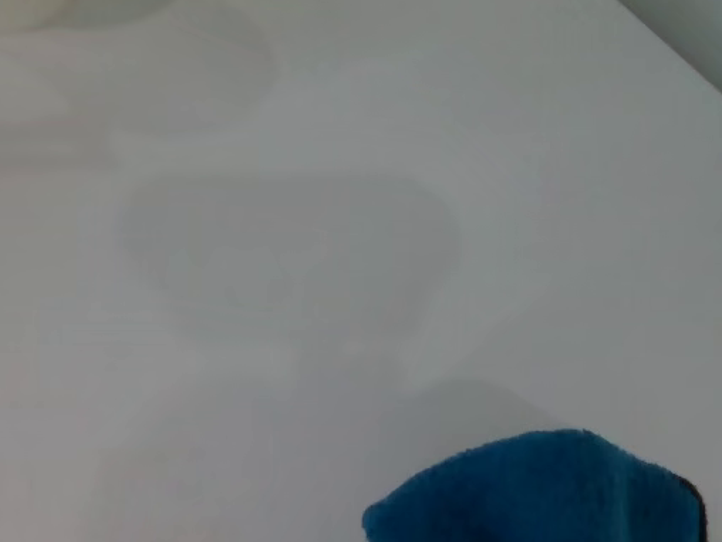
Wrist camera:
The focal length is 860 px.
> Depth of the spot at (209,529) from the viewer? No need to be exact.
~0.26 meters
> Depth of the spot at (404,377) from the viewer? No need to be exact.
~0.29 meters
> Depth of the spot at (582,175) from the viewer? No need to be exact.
~0.35 meters
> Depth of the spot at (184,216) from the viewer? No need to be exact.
~0.32 meters
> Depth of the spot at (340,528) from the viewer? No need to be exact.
~0.26 meters
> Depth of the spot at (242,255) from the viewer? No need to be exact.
~0.31 meters
